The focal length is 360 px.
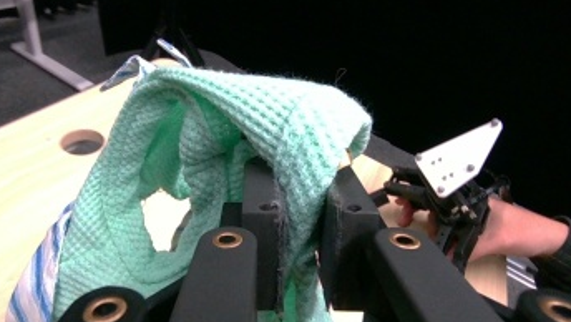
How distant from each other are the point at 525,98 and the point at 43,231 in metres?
0.924

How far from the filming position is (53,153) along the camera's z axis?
0.400 m

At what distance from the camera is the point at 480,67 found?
852 mm

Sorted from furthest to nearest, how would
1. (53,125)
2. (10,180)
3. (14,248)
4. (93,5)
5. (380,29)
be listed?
(93,5) > (380,29) > (53,125) > (10,180) > (14,248)

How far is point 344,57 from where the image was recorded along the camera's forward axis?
1071 millimetres

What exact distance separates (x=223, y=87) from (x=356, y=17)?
99.9cm

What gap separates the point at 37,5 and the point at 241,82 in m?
2.433

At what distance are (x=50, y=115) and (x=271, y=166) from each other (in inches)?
18.21

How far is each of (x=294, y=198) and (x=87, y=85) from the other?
1759mm

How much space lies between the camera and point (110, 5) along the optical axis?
1441 mm

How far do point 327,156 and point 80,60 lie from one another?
1976 millimetres

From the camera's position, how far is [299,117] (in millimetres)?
90

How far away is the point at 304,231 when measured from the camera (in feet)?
0.294

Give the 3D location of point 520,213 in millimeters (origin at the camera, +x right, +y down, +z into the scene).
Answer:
(253, 57, 404)

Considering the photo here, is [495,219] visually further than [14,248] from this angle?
Yes

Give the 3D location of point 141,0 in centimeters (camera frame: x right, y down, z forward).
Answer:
(-61.2, -68.2, 149.1)

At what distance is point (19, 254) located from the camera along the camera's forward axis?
305 millimetres

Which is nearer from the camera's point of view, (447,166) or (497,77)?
(447,166)

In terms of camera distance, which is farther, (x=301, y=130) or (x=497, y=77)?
(x=497, y=77)

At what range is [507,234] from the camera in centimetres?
39.2

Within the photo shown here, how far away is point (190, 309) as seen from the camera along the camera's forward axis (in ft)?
0.172

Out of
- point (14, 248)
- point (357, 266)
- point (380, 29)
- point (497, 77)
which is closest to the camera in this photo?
point (357, 266)

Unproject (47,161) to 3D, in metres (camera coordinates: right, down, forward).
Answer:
(-0.269, 0.001, 0.388)
